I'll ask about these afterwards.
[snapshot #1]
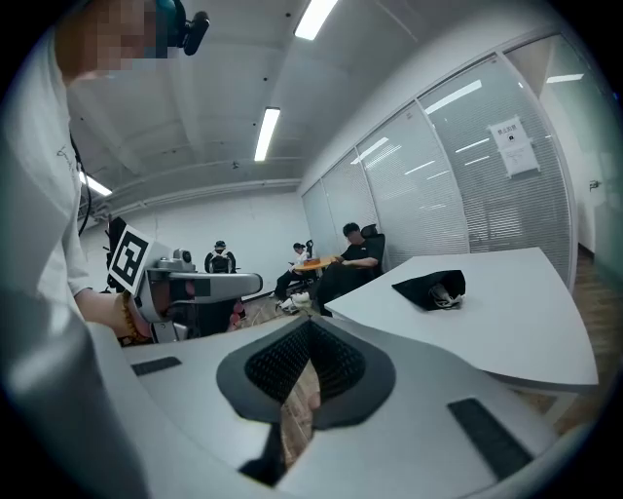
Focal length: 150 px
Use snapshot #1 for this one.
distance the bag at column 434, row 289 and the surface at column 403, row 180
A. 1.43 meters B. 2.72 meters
A
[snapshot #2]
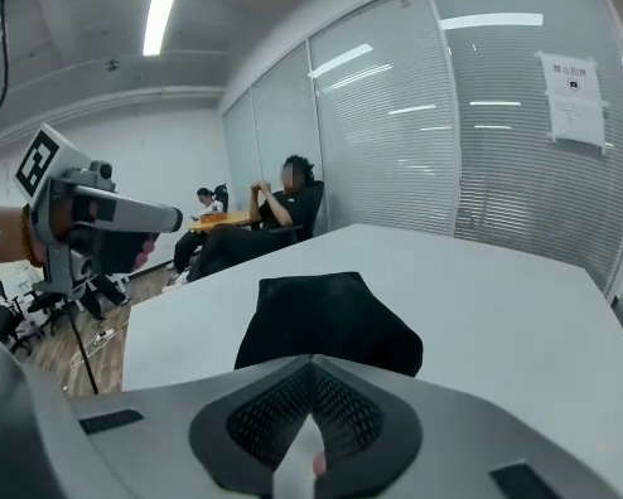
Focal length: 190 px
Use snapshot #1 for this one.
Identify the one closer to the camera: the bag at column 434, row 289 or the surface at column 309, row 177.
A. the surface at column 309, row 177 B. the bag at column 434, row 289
B
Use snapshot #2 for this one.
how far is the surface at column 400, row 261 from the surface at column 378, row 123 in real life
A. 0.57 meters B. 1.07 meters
B
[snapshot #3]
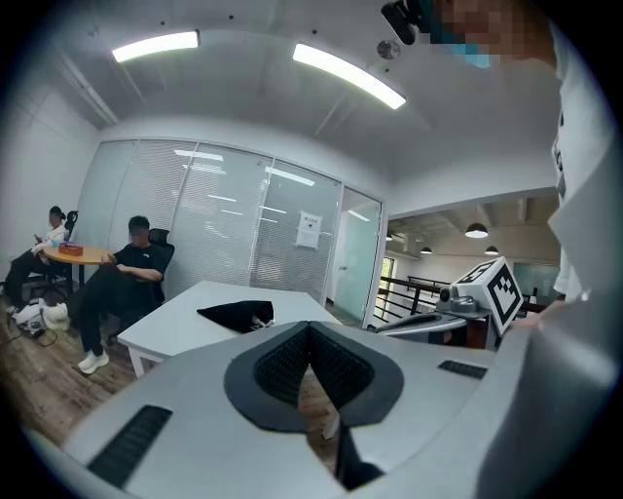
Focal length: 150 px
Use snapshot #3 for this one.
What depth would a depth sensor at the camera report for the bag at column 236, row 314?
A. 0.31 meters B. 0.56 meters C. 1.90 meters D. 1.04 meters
B
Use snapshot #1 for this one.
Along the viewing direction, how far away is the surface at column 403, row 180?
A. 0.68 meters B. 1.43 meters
B
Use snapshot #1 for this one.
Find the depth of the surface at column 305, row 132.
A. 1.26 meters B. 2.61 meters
B
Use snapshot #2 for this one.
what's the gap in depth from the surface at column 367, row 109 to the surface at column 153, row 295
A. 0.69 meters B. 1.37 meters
A
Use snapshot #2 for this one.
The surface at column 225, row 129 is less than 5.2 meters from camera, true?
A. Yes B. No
A
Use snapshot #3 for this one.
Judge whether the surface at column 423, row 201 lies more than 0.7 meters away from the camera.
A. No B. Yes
B
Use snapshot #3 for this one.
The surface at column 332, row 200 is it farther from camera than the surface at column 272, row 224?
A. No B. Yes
B
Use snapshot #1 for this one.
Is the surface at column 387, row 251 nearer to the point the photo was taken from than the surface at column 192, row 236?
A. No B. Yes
B
